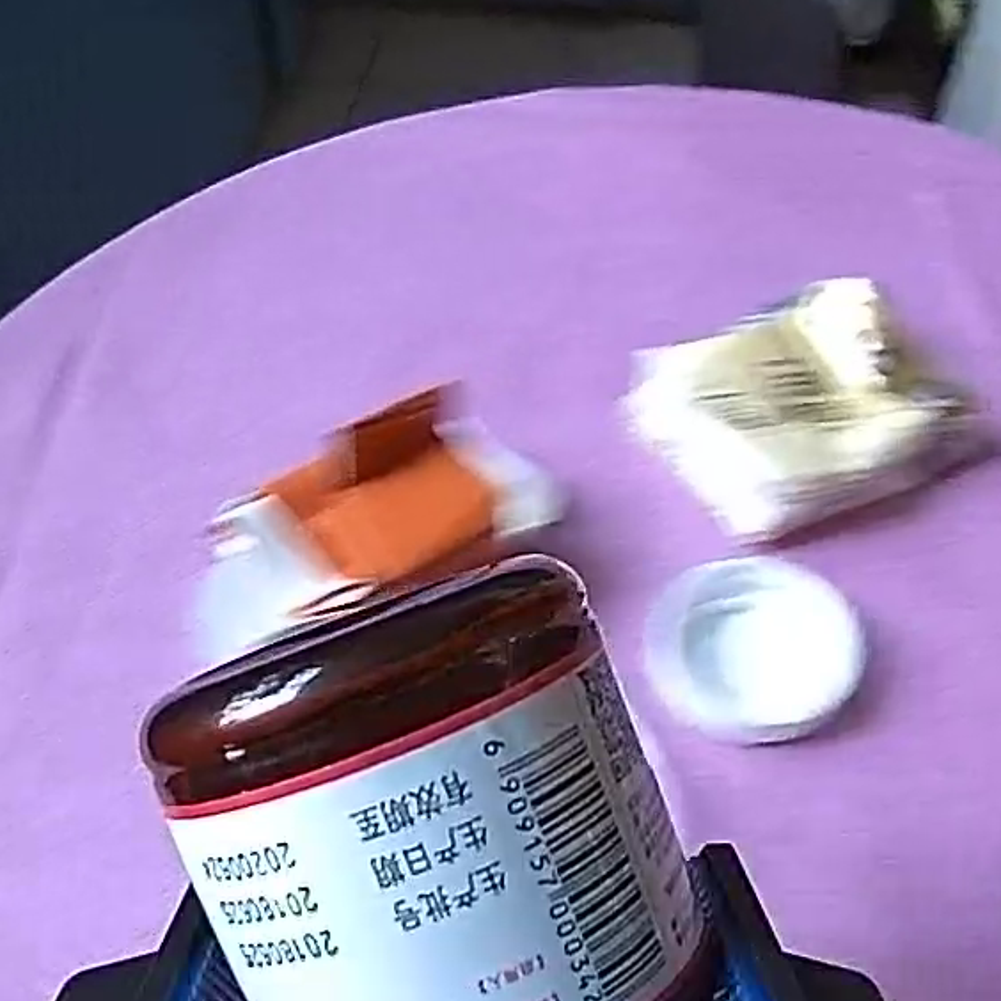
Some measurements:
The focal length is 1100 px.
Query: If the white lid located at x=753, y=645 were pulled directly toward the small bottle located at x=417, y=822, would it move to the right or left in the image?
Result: left
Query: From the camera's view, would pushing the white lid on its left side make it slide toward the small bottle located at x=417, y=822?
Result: no
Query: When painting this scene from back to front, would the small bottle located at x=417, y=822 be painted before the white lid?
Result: no
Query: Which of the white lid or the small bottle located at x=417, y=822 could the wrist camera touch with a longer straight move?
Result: the white lid
